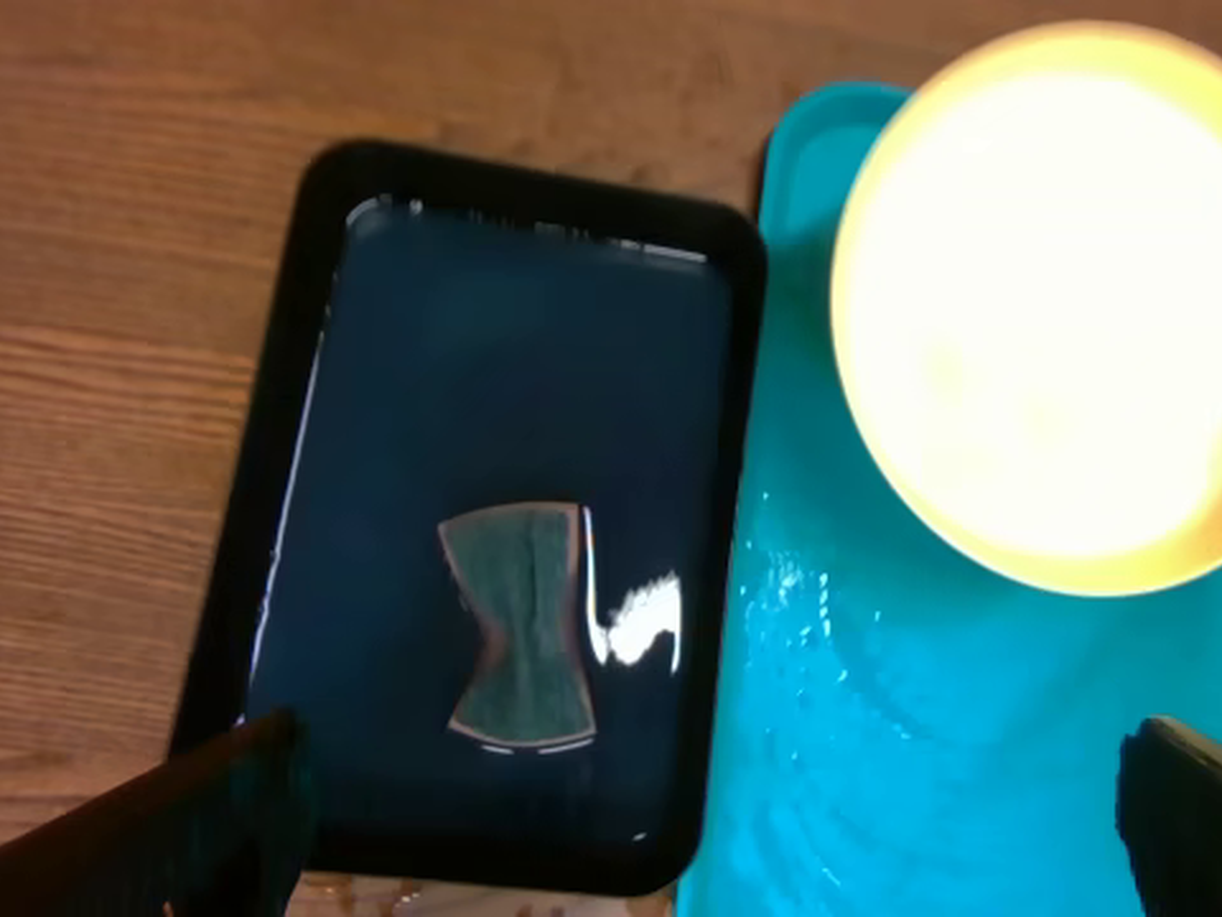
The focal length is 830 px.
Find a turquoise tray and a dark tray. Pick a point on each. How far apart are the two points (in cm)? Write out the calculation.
Turquoise tray: pixel (935, 691), depth ≈ 36.1 cm
Dark tray: pixel (518, 370), depth ≈ 35.2 cm
Gap in the image plane ≈ 22.8 cm
Depth gap = 36.1 − 35.2 = 0.9 cm
Total distance = √(gap in the image plane² + depth gap²) = √(22.8² + 0.9²) = 22.8 cm
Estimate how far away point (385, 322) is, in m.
0.346
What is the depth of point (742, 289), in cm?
36.8
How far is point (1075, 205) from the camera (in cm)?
28.4
